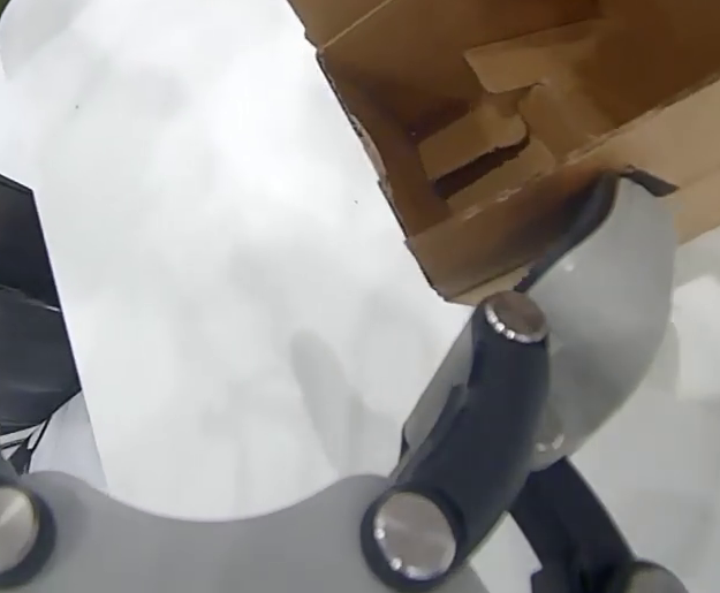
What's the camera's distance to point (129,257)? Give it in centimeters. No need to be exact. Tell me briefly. The camera is 31 cm from point (129,257).
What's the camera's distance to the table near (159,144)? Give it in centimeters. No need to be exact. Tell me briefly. The camera is 31 cm from the table near (159,144).
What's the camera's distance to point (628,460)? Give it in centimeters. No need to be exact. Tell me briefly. The camera is 20 cm from point (628,460).
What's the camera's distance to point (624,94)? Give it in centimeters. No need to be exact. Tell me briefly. The camera is 19 cm from point (624,94).
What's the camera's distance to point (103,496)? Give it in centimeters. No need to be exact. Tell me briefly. The camera is 6 cm from point (103,496).
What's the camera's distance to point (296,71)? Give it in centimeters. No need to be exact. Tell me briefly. The camera is 26 cm from point (296,71).
